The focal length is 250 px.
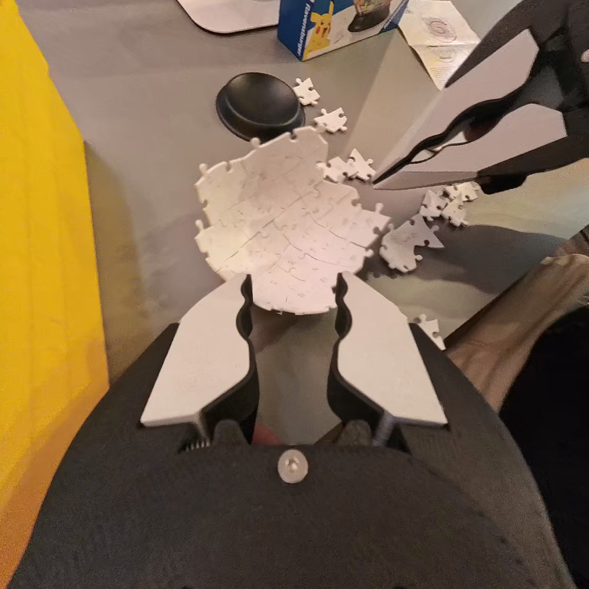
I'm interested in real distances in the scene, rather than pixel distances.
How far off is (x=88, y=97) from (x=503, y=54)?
12.26 inches

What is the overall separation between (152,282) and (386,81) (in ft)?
1.18

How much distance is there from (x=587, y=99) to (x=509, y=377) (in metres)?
0.20

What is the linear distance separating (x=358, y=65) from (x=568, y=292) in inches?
14.06

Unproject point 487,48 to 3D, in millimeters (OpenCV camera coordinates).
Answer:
(110, -140, 140)

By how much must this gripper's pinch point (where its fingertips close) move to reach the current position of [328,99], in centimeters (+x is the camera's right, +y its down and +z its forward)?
(3.8, -20.9, 13.5)

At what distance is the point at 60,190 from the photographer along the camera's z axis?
0.15 metres

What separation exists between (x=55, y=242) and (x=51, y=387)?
0.245ft

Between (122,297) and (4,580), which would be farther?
(122,297)

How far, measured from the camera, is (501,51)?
5.44 inches

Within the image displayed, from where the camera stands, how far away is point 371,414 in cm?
6.4

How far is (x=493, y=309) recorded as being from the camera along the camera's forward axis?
0.25 meters

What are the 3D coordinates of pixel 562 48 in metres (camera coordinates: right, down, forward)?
(0.139, -0.127, 0.128)

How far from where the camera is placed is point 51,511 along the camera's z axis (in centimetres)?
4.6

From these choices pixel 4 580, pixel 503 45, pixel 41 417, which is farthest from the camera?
pixel 503 45

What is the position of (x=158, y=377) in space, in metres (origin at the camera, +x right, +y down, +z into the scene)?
(-0.039, 0.024, 0.071)

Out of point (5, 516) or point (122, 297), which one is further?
point (122, 297)

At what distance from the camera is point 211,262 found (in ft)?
0.50

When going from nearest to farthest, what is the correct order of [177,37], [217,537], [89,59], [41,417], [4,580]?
[217,537], [4,580], [41,417], [89,59], [177,37]

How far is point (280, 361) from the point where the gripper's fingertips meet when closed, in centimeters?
7.1

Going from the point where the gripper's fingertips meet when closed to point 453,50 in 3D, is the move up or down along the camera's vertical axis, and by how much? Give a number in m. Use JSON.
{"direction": "up", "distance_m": 0.345}

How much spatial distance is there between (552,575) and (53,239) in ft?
0.67

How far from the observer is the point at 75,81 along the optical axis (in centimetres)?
22.0

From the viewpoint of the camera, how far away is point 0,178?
0.10m

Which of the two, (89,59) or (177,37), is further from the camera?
(177,37)

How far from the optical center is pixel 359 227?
18.2cm

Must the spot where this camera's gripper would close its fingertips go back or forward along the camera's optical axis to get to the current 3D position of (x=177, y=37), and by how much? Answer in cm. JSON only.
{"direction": "forward", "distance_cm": 11.9}
